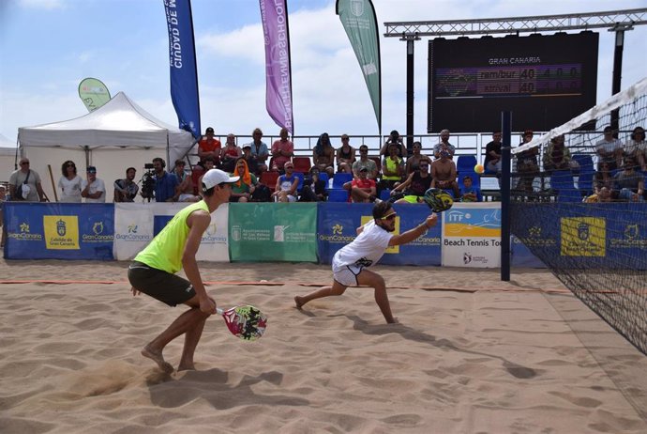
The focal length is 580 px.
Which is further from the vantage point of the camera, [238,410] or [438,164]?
[438,164]

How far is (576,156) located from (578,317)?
11.8ft

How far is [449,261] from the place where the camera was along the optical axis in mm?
10398

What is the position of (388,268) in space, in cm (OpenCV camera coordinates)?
(115, 90, 1023)

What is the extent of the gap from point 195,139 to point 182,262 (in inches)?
429

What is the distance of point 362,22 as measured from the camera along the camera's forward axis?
14578 millimetres

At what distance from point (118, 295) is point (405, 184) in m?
6.63

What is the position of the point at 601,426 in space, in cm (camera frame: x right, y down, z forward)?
(161, 121, 335)

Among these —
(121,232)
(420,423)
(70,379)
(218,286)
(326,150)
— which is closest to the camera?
(420,423)

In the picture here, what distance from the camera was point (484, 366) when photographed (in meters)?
4.48

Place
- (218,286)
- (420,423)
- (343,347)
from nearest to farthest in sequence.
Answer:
(420,423) → (343,347) → (218,286)

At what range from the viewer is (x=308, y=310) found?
657 centimetres

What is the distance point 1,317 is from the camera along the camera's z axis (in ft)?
19.7

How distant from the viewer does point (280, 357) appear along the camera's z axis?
4.73 metres

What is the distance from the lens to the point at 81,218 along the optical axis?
36.9 ft

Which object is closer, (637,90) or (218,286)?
(637,90)

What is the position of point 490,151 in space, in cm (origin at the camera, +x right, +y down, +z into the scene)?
(383, -149, 1322)

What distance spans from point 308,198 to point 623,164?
6638 mm

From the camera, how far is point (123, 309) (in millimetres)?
6469

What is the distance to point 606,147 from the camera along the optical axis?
275 inches

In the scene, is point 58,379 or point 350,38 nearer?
point 58,379

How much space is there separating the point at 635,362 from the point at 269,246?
280 inches

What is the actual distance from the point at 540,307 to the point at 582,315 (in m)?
0.48
